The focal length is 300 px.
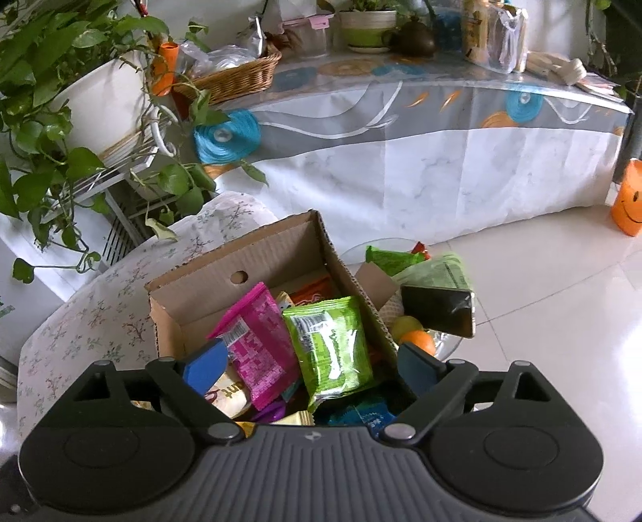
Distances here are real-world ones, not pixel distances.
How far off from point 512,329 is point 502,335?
31 mm

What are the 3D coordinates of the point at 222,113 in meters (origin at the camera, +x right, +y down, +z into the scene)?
(-0.134, -0.241, 0.388)

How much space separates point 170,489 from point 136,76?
491mm

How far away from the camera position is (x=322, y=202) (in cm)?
55.9

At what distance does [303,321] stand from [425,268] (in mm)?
350

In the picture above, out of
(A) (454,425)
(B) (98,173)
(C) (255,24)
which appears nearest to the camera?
(A) (454,425)

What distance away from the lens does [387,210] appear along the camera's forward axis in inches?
23.60

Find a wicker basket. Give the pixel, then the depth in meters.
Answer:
(237, 78), 0.403 meters

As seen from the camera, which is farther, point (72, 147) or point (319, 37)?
point (319, 37)

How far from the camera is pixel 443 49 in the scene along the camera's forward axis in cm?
49.3

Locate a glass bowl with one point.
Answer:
(450, 349)

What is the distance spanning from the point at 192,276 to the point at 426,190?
0.49 m

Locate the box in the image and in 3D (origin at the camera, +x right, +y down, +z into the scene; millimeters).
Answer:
[225,277], at (-90, 3, 301)

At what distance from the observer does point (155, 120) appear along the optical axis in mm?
348

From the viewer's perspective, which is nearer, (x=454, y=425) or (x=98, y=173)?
(x=454, y=425)

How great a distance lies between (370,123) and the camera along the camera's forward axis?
43.9cm

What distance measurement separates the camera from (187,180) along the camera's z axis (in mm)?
387

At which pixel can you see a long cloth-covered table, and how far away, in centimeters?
[401, 121], 44.1 centimeters

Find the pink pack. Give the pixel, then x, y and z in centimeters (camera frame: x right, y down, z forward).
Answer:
[259,341], at (-4.2, 5.4, 23.5)

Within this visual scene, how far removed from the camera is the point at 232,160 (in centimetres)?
45.9

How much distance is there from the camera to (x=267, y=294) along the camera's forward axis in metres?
0.26

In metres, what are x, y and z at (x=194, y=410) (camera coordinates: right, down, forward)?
(-0.028, 0.033, 0.063)
